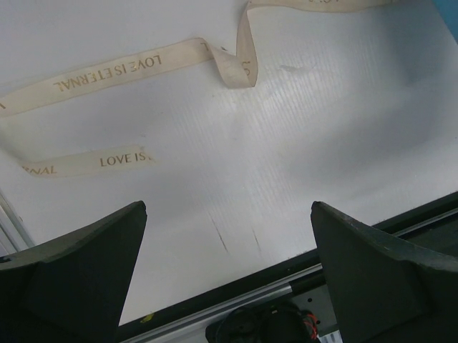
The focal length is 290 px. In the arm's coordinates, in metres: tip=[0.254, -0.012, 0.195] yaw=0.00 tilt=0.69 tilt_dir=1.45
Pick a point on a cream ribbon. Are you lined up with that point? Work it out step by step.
Cream ribbon: pixel (237, 69)
Where the gripper would land if lowered straight down: (210, 164)
Error right in the picture ≈ 0.030 m
Error up in the picture ≈ 0.105 m
Picture right, in the arm's axes = (cos(yaw), sin(yaw)) = (cos(0.00), sin(0.00)) = (1.000, 0.000)
Picture up, in the arm's axes = (-sin(yaw), cos(yaw)) = (0.000, 1.000)
Move = error right · picture right + error up · picture up = 0.030 · (1.000, 0.000) + 0.105 · (0.000, 1.000) = (0.030, 0.105) m
New position = tip + move = (0.254, -0.012) + (0.030, 0.105) = (0.284, 0.093) m
Length of the move = √(0.030² + 0.105²) = 0.109 m
Lined up (within 0.02 m)? 0.109 ≥ 0.02, so no
